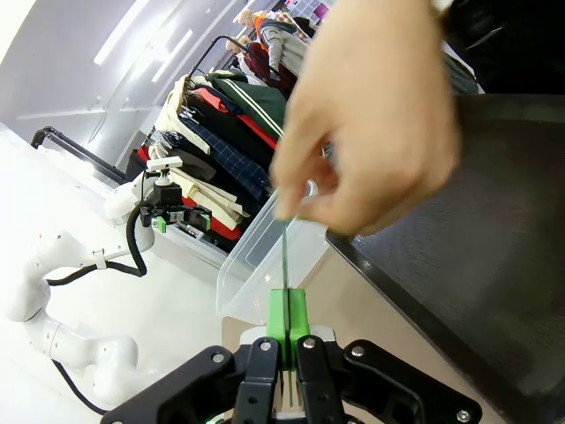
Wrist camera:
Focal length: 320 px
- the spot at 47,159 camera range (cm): 162.5
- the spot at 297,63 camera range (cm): 263.8
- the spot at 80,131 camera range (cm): 308.5
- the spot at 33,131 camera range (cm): 204.5
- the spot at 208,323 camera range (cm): 189.1
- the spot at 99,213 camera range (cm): 163.0
